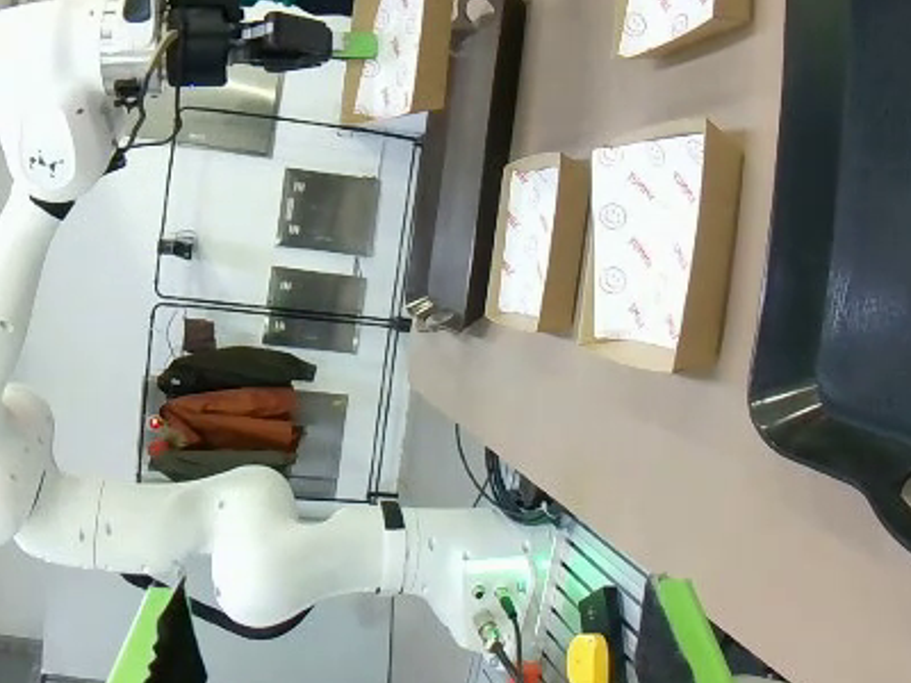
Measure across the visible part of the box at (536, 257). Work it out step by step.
Physical span ≈ 14.8 cm
Opposite edges: (527, 331), (551, 155)
Span in the image = √((551 - 527)² + (331 - 155)²) = 178 px
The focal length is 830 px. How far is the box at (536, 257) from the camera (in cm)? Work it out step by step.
Distance from the camera = focal length × physical span / span in the image = 830 × 14.8 / 178 = 69.0 cm
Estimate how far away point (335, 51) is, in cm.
66.6
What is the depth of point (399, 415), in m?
4.53
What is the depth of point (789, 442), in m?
0.34
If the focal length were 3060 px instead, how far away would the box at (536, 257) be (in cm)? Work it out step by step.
Distance from the camera = focal length × physical span / span in the image = 3060 × 14.8 / 178 = 254.4 cm
